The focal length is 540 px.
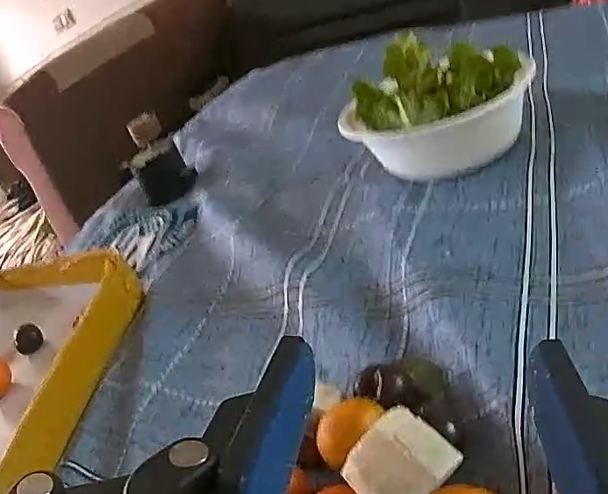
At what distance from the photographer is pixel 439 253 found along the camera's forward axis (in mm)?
308

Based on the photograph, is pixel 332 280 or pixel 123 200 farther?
pixel 123 200

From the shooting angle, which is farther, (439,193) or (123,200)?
(123,200)

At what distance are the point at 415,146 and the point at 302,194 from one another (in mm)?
132

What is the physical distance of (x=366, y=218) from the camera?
0.375 metres

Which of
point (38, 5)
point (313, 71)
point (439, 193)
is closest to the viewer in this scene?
point (439, 193)

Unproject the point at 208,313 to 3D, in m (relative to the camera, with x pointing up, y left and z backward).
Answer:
(-0.047, 0.068, -0.375)

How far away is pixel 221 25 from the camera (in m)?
1.879

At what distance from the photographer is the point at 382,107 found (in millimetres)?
387

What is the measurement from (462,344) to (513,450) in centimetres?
6.8

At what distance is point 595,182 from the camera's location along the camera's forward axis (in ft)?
0.958

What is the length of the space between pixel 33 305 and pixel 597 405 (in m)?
0.528

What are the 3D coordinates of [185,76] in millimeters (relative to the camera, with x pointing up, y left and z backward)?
(564, 420, -1748)

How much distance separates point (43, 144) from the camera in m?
1.358

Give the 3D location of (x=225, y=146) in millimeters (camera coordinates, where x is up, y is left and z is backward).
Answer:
(114, 93, -611)

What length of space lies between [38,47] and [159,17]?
141.9 cm

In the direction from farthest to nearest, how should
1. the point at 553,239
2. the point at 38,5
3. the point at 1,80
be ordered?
1. the point at 1,80
2. the point at 38,5
3. the point at 553,239

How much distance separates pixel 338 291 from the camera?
1.067 feet

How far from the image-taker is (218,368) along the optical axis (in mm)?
327

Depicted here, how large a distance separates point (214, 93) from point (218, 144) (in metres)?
1.204

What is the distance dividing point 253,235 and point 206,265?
0.048 meters

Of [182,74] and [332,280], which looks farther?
[182,74]

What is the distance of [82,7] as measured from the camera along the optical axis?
2.298 metres
